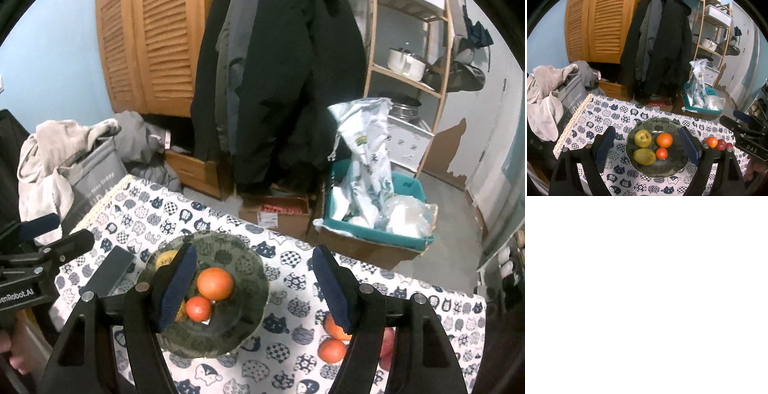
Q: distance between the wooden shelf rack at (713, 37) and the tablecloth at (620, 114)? 120.2 centimeters
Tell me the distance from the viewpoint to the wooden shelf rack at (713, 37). 64.4 centimeters
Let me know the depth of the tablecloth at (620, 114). 41.8 centimeters
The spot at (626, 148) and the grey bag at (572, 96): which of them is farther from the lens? the grey bag at (572, 96)
